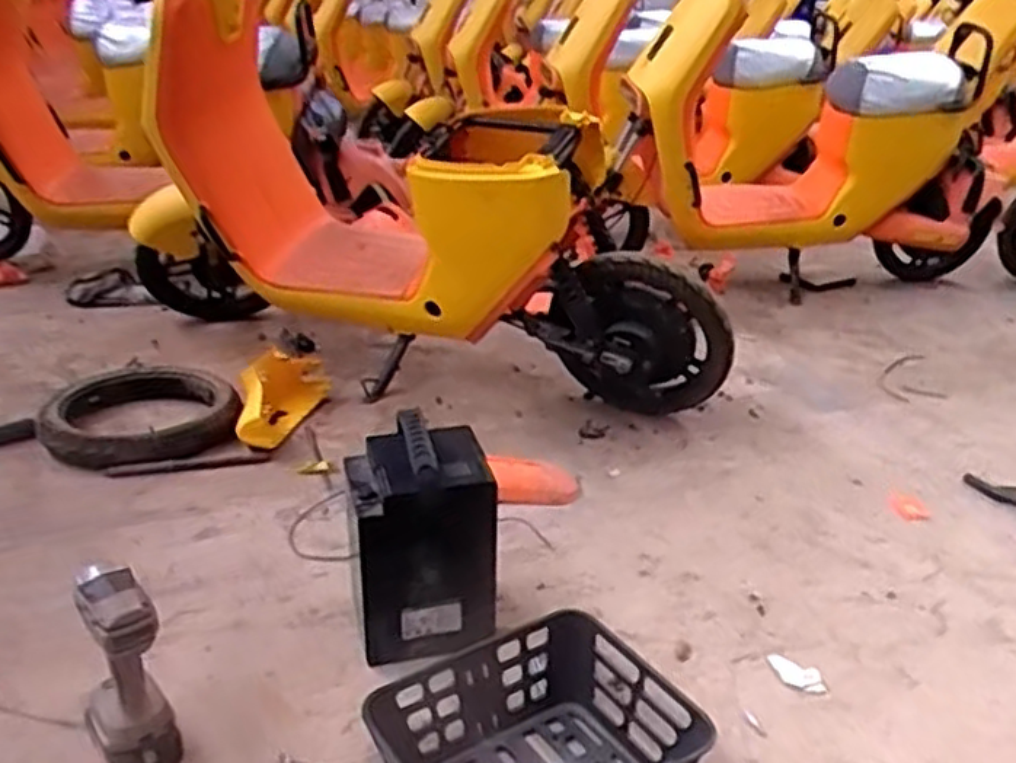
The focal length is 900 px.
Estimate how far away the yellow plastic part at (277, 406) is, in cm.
169.5
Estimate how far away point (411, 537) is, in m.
1.128
